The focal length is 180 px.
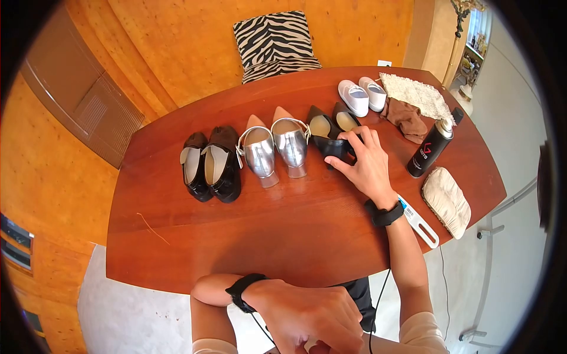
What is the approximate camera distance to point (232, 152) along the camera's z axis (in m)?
0.457

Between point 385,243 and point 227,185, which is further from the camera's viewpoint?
point 227,185

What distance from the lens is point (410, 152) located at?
0.405m

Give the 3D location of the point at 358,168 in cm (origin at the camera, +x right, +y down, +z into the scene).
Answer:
(15.5, -3.3, 30.6)

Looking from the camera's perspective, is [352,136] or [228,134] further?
[228,134]

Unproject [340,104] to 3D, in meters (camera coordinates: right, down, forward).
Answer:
(0.204, -0.252, 0.492)

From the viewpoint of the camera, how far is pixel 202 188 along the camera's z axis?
449 millimetres

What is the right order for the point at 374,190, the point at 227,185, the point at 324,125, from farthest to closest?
the point at 324,125 → the point at 227,185 → the point at 374,190

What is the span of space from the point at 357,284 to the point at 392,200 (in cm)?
29.0

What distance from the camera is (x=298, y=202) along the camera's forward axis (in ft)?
1.376

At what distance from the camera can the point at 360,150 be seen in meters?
0.292

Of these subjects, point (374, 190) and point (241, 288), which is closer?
point (241, 288)

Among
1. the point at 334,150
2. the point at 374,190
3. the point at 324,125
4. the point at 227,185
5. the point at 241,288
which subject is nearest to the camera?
the point at 241,288

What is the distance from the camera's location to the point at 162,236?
0.448 meters

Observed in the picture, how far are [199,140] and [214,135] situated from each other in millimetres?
62

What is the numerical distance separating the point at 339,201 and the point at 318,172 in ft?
0.299

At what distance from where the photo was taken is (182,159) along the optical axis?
451 mm

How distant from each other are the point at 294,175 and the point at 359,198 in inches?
6.65

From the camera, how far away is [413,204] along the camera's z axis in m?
0.351

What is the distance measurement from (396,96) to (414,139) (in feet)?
0.685

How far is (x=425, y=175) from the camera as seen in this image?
0.362m

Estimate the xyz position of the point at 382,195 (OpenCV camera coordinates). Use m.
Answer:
(0.196, 0.017, 0.286)

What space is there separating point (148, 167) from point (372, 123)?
0.822m
